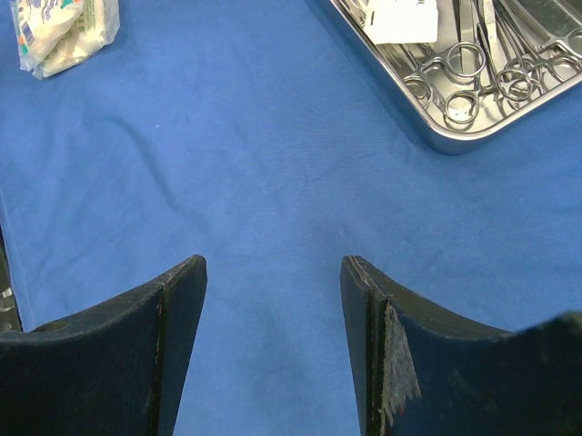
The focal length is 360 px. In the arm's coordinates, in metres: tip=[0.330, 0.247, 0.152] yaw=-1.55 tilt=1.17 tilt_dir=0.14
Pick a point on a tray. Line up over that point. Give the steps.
Tray: at (449, 136)
Spot straight below the gripper: (319, 287)
Offset right in the image ≈ 0.094 m
Offset up in the image ≈ 0.089 m
Image right, in the arm's axes = (cos(yaw), sin(yaw)) = (cos(-1.55), sin(-1.55)) = (0.021, -1.000)
Image up, in the arm's axes = (-sin(yaw), cos(yaw)) = (1.000, 0.021)
Move = offset right × image right + offset up × image up = 0.094 × (0.021, -1.000) + 0.089 × (1.000, 0.021) = (0.091, -0.092) m
Target = tip + move = (0.330, 0.247) + (0.091, -0.092) = (0.421, 0.155) m
Distance to move = √(0.091² + (-0.092)²) = 0.129 m
Lined up already (within 0.02 m)? 0.129 ≥ 0.02, so no
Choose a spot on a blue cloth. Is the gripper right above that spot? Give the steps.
Blue cloth: at (229, 135)
Spot straight below the gripper: (319, 287)
Offset right in the image ≈ -0.075 m
Offset up in the image ≈ 0.134 m
Image right, in the arm's axes = (cos(yaw), sin(yaw)) = (cos(-1.55), sin(-1.55)) = (0.021, -1.000)
Image up, in the arm's axes = (-sin(yaw), cos(yaw)) = (1.000, 0.021)
Move = offset right × image right + offset up × image up = -0.075 × (0.021, -1.000) + 0.134 × (1.000, 0.021) = (0.132, 0.078) m
Target = tip + move = (0.330, 0.247) + (0.132, 0.078) = (0.462, 0.325) m
Distance to move = √(0.132² + 0.078²) = 0.153 m
Lined up (within 0.02 m)? 0.153 ≥ 0.02, so no
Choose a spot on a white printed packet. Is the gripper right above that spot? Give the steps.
White printed packet: at (41, 20)
Spot straight below the gripper: (319, 287)
Offset right in the image ≈ -0.253 m
Offset up in the image ≈ 0.252 m
Image right, in the arm's axes = (cos(yaw), sin(yaw)) = (cos(-1.55), sin(-1.55)) = (0.021, -1.000)
Image up, in the arm's axes = (-sin(yaw), cos(yaw)) = (1.000, 0.021)
Move = offset right × image right + offset up × image up = -0.253 × (0.021, -1.000) + 0.252 × (1.000, 0.021) = (0.247, 0.258) m
Target = tip + move = (0.330, 0.247) + (0.247, 0.258) = (0.577, 0.505) m
Distance to move = √(0.247² + 0.258²) = 0.357 m
Lined up (within 0.02 m)? 0.357 ≥ 0.02, so no
